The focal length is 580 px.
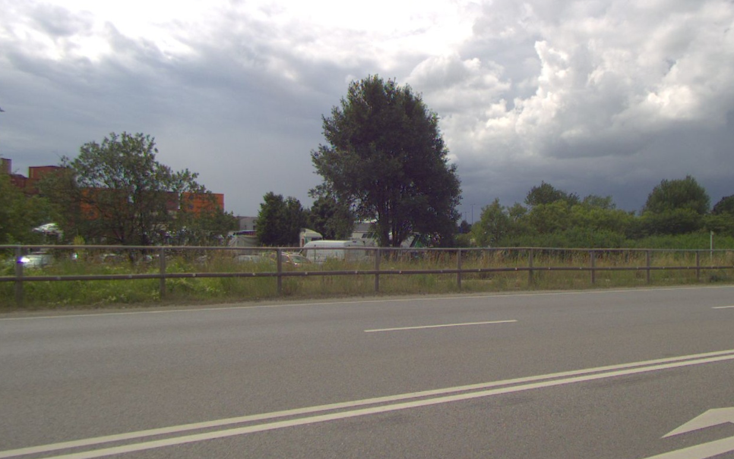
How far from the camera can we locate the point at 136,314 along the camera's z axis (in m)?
10.1

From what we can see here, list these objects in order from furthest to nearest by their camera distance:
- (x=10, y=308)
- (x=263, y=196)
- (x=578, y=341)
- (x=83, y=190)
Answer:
(x=263, y=196) → (x=83, y=190) → (x=10, y=308) → (x=578, y=341)

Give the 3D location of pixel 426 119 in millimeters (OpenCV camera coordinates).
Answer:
(4329, -7694, 42440)

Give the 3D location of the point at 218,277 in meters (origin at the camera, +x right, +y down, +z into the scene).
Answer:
(-3.58, 1.12, 14.30)

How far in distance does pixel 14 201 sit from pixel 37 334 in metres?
14.2

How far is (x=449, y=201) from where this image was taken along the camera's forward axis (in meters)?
41.7

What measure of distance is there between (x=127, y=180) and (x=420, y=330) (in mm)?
16426

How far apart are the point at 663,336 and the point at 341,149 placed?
3172 centimetres

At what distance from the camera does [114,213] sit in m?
22.6

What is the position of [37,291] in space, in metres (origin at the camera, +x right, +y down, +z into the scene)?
(-6.70, 1.22, 12.16)

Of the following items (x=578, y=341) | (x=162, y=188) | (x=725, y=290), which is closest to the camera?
(x=578, y=341)

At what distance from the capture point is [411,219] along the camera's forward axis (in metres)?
40.2

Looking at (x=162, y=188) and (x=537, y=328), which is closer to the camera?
(x=537, y=328)

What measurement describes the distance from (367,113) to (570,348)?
34351 mm

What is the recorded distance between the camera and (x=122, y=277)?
492 inches

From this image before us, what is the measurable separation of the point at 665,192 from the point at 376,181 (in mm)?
54446

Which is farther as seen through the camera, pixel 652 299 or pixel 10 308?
pixel 652 299

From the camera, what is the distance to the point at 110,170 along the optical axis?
22227 mm

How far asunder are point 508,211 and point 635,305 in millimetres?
36137

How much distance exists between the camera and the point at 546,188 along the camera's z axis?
63.6 metres

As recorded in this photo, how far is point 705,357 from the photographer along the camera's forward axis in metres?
7.05

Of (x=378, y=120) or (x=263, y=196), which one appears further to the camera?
(x=263, y=196)

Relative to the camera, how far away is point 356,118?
4028 cm
